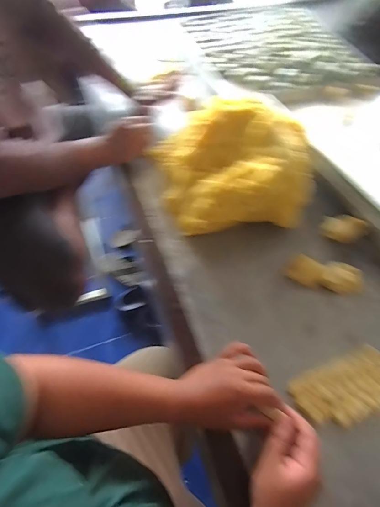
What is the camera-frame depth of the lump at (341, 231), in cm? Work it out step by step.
Edges: (323, 218), (366, 234)
Physical size across the line of sight ≈ 9.1 cm
Size in the image = √((366 − 323)² + (234 − 218)²) = 46 px
Focal length ≈ 310 px
Depth = focal length × physical size ÷ size in the image = 310 × 9.1 ÷ 46 = 61.3 cm
